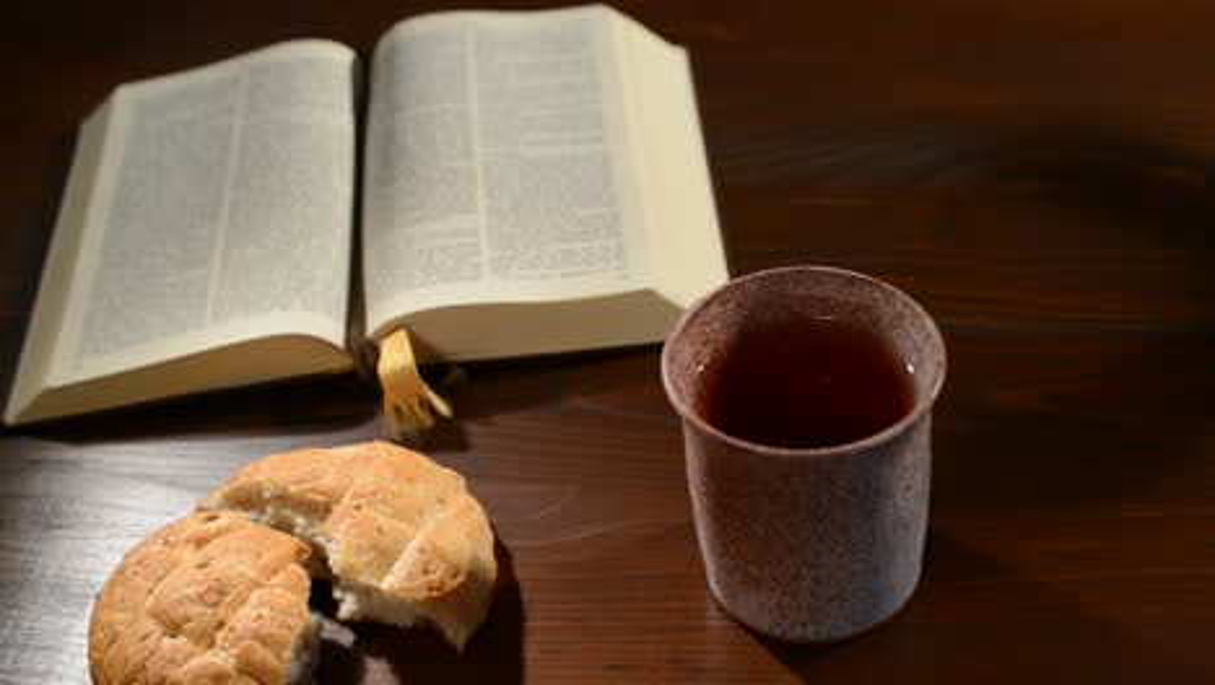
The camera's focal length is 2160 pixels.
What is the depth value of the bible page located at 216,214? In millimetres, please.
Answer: I'd estimate 829 mm.
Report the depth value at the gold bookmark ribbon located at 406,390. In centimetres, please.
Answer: Maybe 75.0 cm.
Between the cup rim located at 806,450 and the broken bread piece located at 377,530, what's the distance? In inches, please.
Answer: I'd say 5.5 in.
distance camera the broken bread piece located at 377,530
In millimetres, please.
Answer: Roughly 670 mm.
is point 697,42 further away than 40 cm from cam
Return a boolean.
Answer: True
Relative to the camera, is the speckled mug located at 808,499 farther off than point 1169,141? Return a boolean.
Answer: False
